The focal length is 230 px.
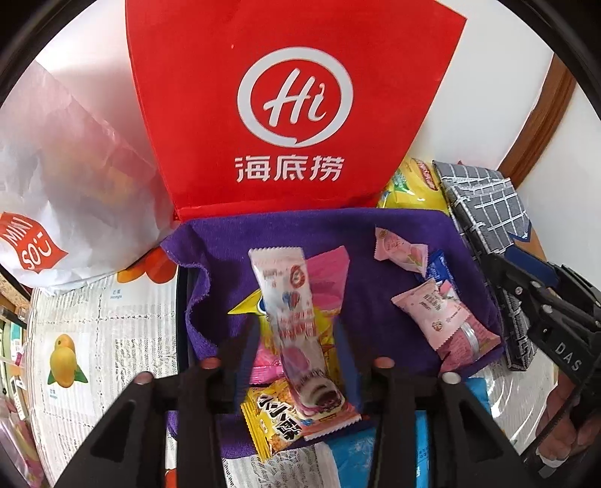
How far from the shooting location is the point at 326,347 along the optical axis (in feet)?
0.459

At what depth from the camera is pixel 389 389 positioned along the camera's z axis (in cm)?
6.4

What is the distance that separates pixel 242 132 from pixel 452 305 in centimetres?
23.0

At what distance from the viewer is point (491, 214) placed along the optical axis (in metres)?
0.289

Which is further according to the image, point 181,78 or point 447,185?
point 447,185

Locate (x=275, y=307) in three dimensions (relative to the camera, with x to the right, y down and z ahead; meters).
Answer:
(-0.012, 0.025, 0.124)

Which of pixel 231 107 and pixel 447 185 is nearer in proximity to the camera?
pixel 231 107

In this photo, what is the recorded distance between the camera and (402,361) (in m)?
0.192

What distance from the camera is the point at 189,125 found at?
13.2 cm

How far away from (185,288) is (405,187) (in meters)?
0.278

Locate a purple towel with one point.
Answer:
(301, 233)

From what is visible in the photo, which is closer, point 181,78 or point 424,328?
point 181,78

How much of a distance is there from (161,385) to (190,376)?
0.015 metres

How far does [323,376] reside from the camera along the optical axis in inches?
4.88

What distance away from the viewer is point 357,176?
0.206 m

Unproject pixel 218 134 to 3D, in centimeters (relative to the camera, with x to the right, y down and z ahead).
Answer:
(-5.8, -9.4, 14.6)

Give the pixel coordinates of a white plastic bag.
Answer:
(56,169)

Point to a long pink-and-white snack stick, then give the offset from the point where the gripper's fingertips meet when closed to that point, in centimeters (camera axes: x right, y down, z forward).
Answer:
[289,300], offset (-0.4, -1.2, -0.2)

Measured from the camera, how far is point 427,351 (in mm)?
197

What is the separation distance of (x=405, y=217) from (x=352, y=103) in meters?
0.162
